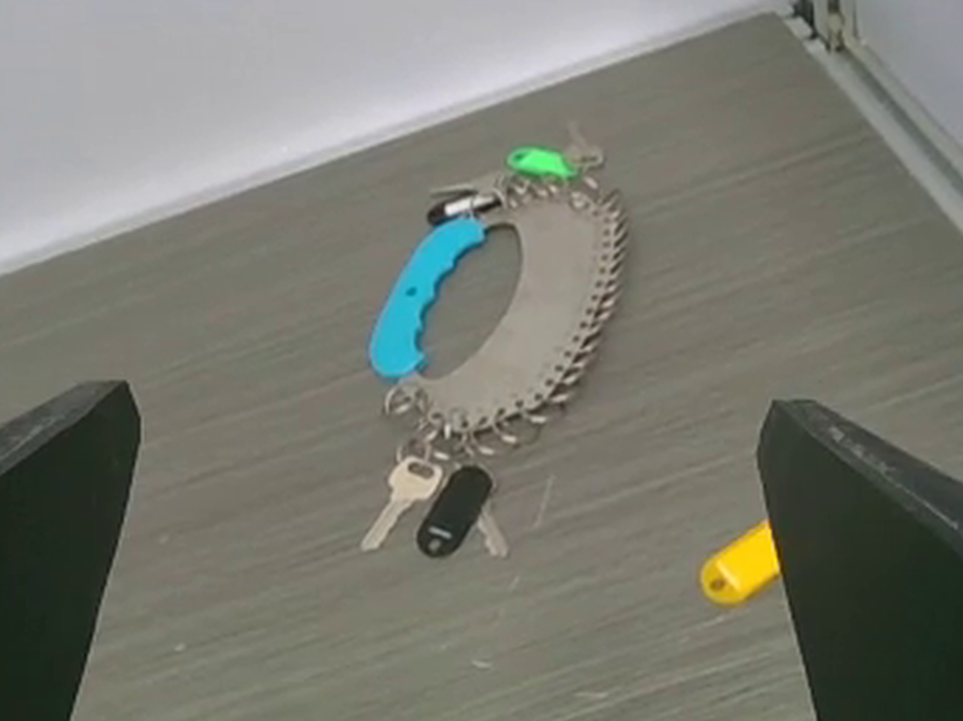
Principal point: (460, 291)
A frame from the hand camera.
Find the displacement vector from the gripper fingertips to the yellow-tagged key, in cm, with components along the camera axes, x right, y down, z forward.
(11.7, 9.0, 29.0)
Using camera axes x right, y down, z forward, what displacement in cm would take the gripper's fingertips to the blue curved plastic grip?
(-3.1, 1.5, 42.2)
